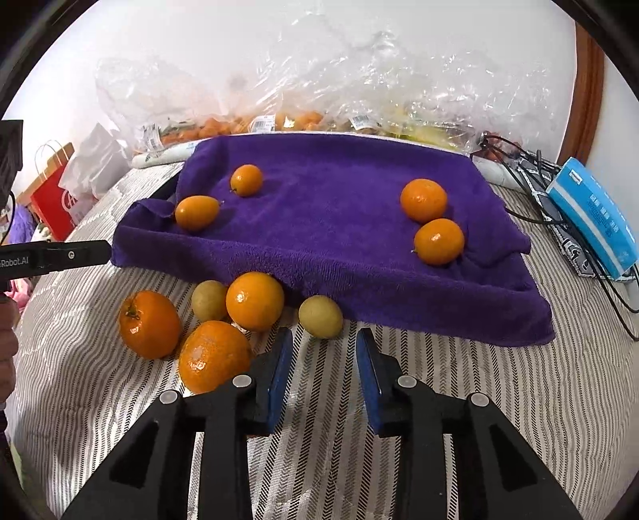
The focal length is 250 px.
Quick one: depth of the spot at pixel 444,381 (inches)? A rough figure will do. Maybe 5 in.
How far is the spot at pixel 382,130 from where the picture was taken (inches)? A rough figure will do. Depth: 11 in.
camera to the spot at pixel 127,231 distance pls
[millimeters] I'd estimate 164 mm.
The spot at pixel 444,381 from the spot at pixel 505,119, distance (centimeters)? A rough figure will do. They're about 39 cm apart.
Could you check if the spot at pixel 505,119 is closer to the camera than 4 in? No
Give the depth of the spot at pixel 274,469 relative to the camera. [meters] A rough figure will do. About 0.09 m from the camera.
